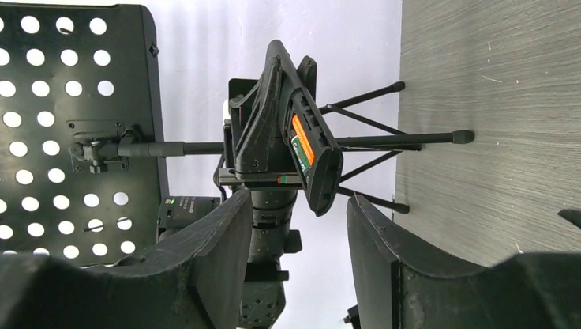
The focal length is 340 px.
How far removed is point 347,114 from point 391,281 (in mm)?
518

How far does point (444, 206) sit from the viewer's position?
0.502 metres

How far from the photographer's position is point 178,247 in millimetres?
88

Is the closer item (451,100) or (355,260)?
(355,260)

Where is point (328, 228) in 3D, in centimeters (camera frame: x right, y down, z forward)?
(8.7, 14.4, 76.4)

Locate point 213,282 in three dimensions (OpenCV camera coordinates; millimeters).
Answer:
(-19, 30, 87)

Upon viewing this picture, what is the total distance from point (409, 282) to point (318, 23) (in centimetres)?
69.6

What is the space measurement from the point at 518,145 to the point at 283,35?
47.5 cm

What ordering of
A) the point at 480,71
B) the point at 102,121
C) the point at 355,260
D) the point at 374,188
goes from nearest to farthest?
the point at 355,260
the point at 480,71
the point at 102,121
the point at 374,188

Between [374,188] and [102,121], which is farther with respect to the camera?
[374,188]

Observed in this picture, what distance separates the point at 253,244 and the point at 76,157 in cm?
35.7

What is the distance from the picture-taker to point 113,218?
0.559 meters

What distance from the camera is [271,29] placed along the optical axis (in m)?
0.674

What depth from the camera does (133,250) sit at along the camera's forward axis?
57.9 cm

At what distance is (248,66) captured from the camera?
67.9 centimetres

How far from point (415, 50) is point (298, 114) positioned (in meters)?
0.482

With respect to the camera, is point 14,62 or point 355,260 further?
point 14,62

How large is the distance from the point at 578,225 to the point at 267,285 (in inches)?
11.41

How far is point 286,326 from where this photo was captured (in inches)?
31.00

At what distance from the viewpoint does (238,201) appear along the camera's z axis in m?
0.131

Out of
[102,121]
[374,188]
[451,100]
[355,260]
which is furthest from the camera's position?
[374,188]

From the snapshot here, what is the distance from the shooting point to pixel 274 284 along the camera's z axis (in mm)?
331

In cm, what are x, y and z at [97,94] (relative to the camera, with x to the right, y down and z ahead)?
(-28.4, -10.3, 51.3)
